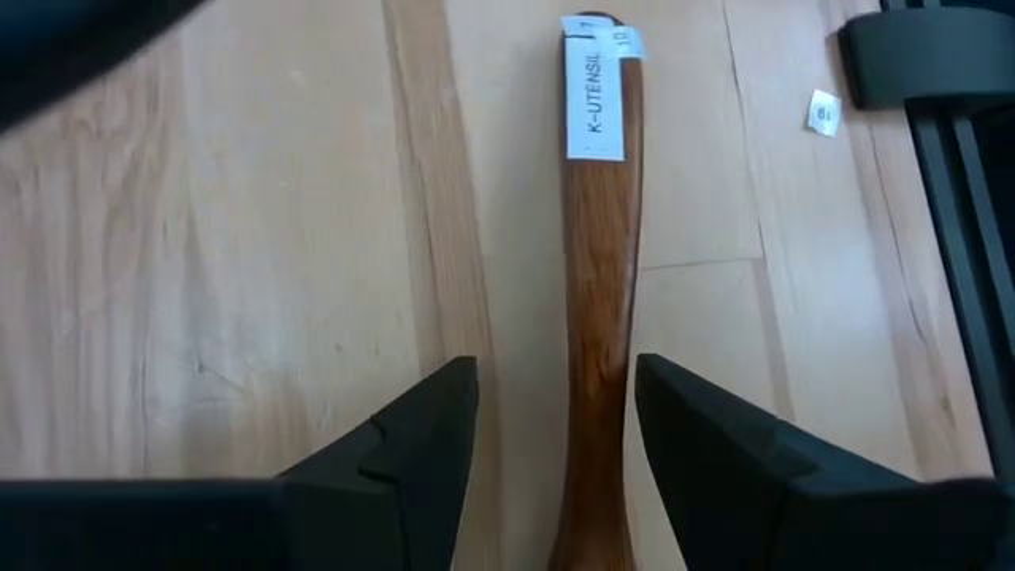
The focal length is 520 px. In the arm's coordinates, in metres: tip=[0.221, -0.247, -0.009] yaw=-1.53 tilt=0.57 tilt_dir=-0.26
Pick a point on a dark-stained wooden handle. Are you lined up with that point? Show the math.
Dark-stained wooden handle: at (598, 286)
Where the gripper would land: (558, 379)
Error right in the picture ≈ 0.006 m
Error up in the picture ≈ 0.019 m
Picture right, in the arm's axes = (cos(yaw), sin(yaw)) = (cos(-1.53), sin(-1.53)) = (0.041, -0.999)
Picture up, in the arm's axes = (-sin(yaw), cos(yaw)) = (0.999, 0.041)
Move = error right * picture right + error up * picture up = 0.006 * (0.041, -0.999) + 0.019 * (0.999, 0.041) = (0.019, -0.005) m
New position = tip + move = (0.221, -0.247) + (0.019, -0.005) = (0.240, -0.252) m
Distance to move = sqrt(0.019^2 + (-0.005)^2) = 0.01965 m
Lined up (within 0.02 m)? 0.01965 < 0.02, so yes
